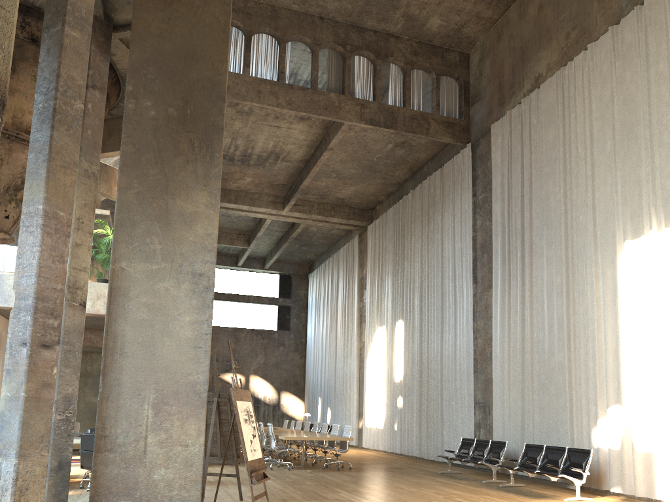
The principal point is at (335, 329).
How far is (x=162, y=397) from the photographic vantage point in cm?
605

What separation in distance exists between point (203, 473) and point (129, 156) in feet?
13.9

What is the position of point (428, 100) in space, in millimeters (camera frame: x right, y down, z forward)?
(3018, -7378, 18615)

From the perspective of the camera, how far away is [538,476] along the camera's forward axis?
39.3 feet

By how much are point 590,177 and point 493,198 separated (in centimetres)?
344

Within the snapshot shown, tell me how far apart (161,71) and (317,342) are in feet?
73.6

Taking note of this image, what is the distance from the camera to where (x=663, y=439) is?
9.03 metres

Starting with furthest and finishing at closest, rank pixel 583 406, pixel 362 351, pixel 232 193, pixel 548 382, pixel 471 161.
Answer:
pixel 362 351 → pixel 232 193 → pixel 471 161 → pixel 548 382 → pixel 583 406

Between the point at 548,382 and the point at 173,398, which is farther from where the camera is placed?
the point at 548,382

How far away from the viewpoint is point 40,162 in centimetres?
532

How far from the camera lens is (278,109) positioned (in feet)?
47.2

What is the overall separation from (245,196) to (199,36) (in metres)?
14.8

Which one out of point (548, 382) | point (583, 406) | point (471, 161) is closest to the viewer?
point (583, 406)

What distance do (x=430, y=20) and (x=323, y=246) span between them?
13.9 metres

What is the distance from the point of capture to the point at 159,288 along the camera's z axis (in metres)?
6.18

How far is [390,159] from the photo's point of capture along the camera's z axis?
1830cm

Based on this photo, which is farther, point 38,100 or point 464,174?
point 464,174

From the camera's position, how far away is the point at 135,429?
5.92m

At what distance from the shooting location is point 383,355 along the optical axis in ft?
66.6

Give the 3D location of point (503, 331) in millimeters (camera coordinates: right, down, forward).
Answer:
(3961, 56, 13518)

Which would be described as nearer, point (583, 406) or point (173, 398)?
point (173, 398)

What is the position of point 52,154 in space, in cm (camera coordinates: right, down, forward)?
(-261, -161, 531)

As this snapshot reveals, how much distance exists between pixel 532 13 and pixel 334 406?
54.3 ft
